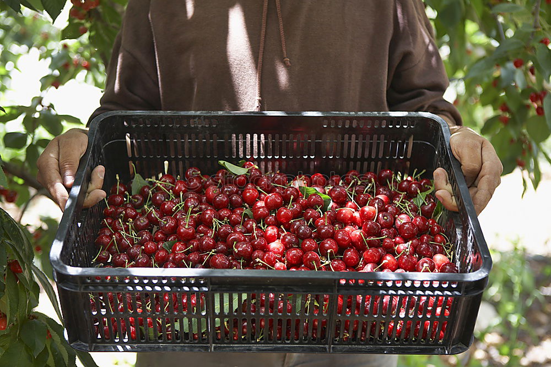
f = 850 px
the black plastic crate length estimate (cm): 52.2
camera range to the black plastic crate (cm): 97.7
